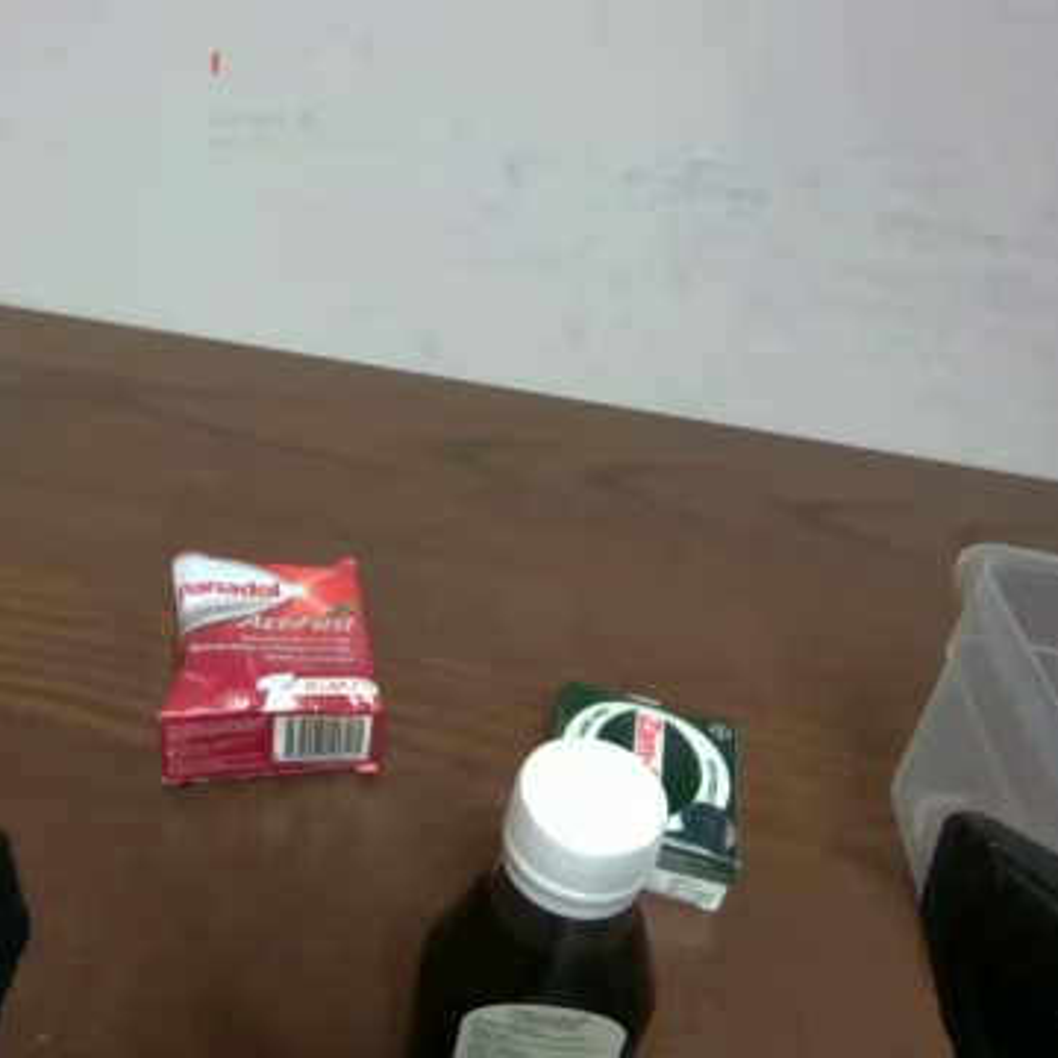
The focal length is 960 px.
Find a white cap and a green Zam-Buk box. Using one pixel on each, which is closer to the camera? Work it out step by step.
White cap: at (583, 824), depth: about 17.5 cm
Green Zam-Buk box: at (683, 745), depth: about 31.8 cm
Depths: 17.5 < 31.8
Answer: white cap
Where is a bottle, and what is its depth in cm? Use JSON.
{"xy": [533, 965], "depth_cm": 18.7}
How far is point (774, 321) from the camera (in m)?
0.567
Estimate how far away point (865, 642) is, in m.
0.433
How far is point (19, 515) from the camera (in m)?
0.428
